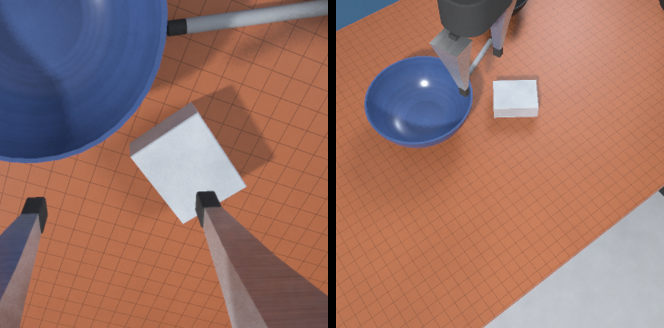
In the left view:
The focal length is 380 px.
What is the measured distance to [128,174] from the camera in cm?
28.9

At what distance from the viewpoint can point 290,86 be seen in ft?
0.90

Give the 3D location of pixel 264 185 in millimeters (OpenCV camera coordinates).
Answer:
(78, 17, 306)

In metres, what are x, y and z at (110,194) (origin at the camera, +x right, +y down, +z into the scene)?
(-0.042, 0.024, 0.294)

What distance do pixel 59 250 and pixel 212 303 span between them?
5.91 inches

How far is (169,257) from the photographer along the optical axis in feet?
1.07

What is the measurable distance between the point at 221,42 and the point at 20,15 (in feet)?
0.42

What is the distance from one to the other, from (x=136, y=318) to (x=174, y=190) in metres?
0.16

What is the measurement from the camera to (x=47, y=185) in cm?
28.5

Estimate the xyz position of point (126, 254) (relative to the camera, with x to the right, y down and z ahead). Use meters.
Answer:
(-0.032, 0.077, 0.321)

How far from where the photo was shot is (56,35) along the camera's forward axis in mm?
236

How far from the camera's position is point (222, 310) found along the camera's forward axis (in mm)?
361

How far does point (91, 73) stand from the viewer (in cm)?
24.2

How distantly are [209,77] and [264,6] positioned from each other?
5.4cm

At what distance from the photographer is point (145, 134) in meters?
0.27

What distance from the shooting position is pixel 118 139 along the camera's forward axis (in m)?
0.28
